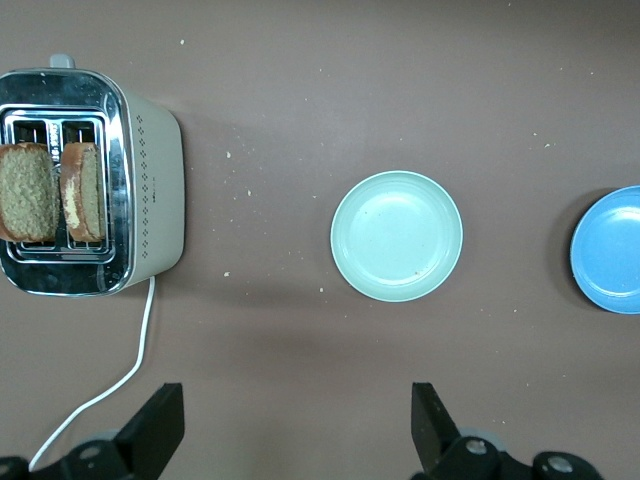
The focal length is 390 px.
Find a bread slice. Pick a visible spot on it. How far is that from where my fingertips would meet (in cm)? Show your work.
Where the fingertips would meet: pixel (298, 390), depth ≈ 16.4 cm
Bread slice: pixel (30, 195), depth ≈ 41.0 cm
Ahead = object depth - fingertip depth = 41.0 - 16.4 = 24.6 cm
Right of the fingertips ≈ -30.2 cm
Down from the fingertips ≈ -11.4 cm
Straight-line distance = √(ahead² + right² + down²) = √(24.6² + (-30.2)² + (-11.4)²) = 40.6 cm
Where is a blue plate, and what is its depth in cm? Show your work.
Location: (605, 245)
Opposite edges: (605, 196), (605, 308)
Apparent size = 308 - 196 = 112 px
Actual size ≈ 17.4 cm
Depth = focal length · actual size / apparent size = 390 · 17.4 / 112 = 60.6 cm
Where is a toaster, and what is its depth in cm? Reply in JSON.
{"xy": [56, 105], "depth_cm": 40.6}
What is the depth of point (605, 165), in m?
0.589
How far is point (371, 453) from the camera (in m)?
0.649
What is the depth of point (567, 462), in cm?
9.4
